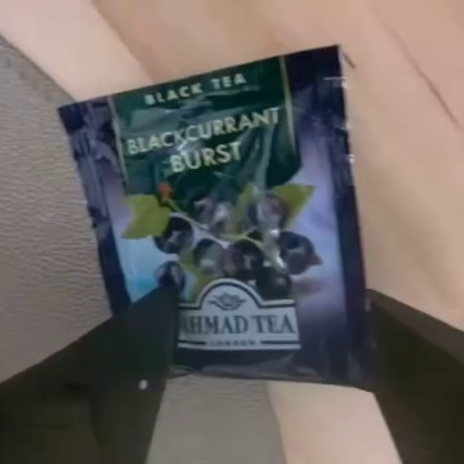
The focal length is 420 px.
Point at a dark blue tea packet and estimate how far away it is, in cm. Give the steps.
Pixel: (231, 221)
Endpoints: (199, 75), (233, 376)
Span in the image = sqrt((233 - 199)**2 + (376 - 75)**2) = 303 px
True span ~ 6.5 cm
Distance = focal length * true span / span in the image = 420 * 6.5 / 303 = 9.0 cm
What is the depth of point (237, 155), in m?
0.084
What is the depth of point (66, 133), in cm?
9.7
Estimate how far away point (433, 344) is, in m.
0.074
